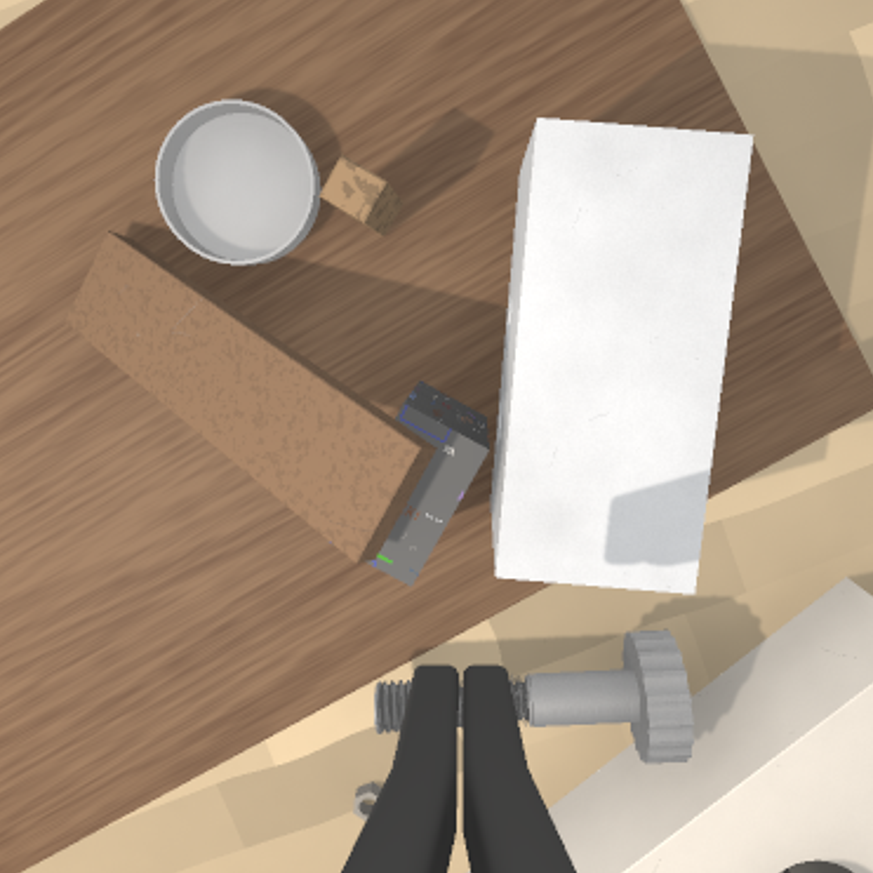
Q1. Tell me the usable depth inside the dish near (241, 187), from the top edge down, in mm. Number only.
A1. 11

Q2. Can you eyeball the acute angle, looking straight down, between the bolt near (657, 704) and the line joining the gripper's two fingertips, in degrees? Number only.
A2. 4

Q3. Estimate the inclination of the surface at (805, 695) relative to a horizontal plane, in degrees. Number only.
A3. 90

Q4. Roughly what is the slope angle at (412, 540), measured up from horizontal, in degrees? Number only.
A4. 0

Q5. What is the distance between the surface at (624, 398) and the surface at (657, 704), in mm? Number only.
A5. 125

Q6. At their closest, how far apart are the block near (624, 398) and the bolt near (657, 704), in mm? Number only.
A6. 42

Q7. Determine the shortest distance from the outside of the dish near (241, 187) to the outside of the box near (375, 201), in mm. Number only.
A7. 11

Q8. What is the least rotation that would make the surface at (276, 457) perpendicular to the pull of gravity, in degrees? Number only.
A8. 27

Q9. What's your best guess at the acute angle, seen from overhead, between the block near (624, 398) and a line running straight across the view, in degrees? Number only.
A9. 86

